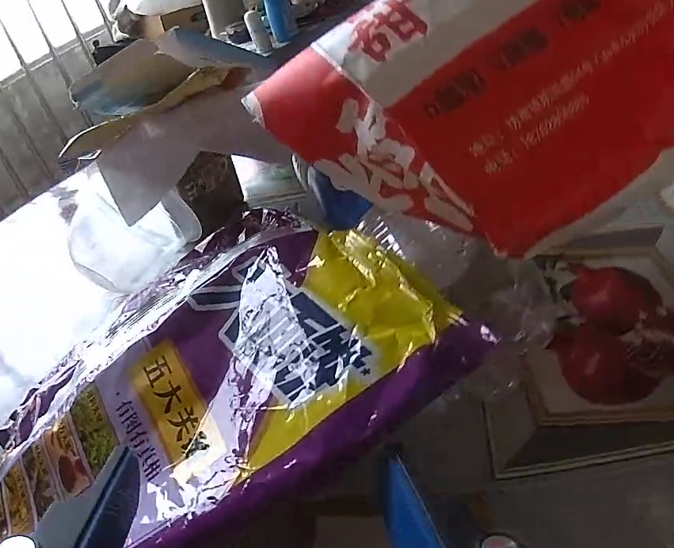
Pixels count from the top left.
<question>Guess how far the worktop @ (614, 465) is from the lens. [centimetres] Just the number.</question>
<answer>15.6</answer>
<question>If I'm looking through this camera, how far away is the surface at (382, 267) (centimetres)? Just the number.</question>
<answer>16.1</answer>
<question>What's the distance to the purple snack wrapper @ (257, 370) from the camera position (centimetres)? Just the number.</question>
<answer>14.8</answer>
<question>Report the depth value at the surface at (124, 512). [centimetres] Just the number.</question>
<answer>9.1</answer>
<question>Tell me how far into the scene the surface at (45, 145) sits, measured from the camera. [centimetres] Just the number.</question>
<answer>197.0</answer>
